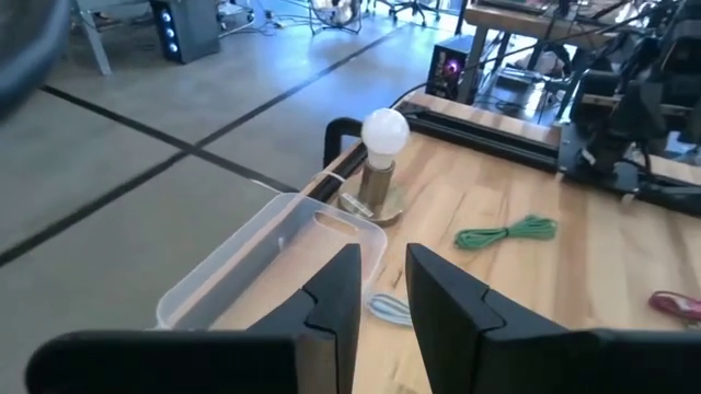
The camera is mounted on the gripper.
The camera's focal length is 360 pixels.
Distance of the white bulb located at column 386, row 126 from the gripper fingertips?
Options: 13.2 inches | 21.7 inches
13.2 inches
